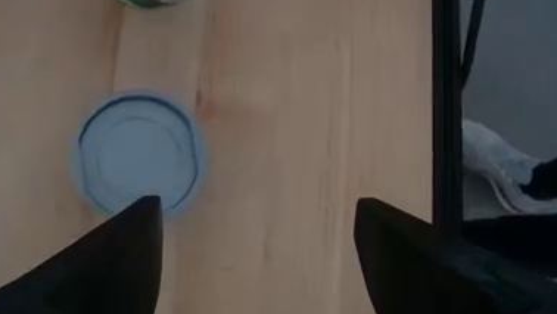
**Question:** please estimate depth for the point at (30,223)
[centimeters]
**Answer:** 23.0 cm.

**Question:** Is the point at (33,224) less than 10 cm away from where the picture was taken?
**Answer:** No

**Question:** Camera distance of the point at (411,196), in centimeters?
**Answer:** About 29.9 cm.

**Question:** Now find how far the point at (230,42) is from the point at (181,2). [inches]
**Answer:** Somewhere around 1.5 in.

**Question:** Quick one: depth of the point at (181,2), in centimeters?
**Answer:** Approximately 27.3 cm.

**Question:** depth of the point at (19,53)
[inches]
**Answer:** About 9.4 in from the camera.

